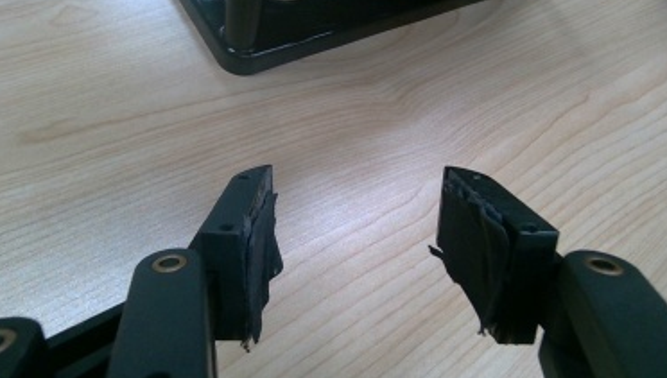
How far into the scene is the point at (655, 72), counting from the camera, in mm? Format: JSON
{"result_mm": 302}
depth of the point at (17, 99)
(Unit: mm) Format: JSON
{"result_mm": 156}
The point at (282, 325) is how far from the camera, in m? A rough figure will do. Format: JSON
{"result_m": 0.15}
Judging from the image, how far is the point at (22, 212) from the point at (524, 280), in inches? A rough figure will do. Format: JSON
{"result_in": 7}
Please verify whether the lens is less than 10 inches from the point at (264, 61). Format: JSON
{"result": true}
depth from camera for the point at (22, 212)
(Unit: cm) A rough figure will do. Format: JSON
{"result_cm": 14}
